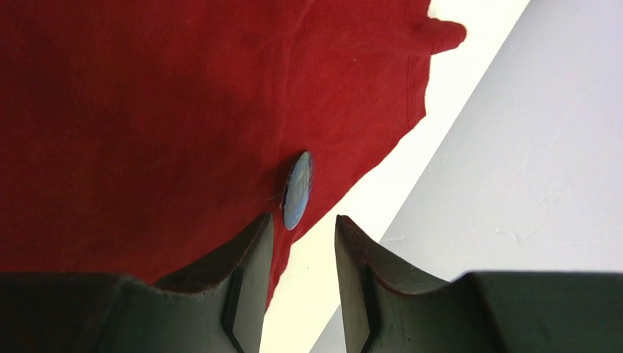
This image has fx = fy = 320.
(1) From the wrist camera view, how far is the small blue oval disc from the fingertips in inches? Reply in plain English.
Solution: Estimated at 0.8 in.
(2) What's the straight-line gap from fingertip to the dark-red soft-cloth short-sleeved garment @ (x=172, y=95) in inches? Reply in plain English.
Solution: Roughly 3.0 in.
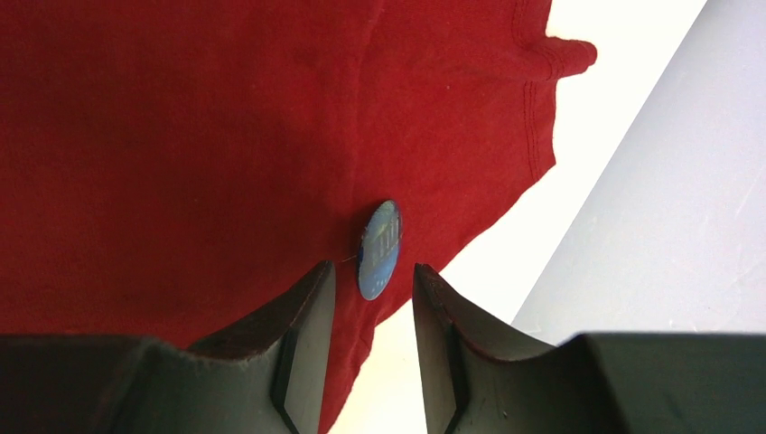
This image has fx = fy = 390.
(3) From the wrist camera view, how far is the small blue oval disc from the fingertips in inches? Reply in plain English.
Solution: Estimated at 0.6 in.
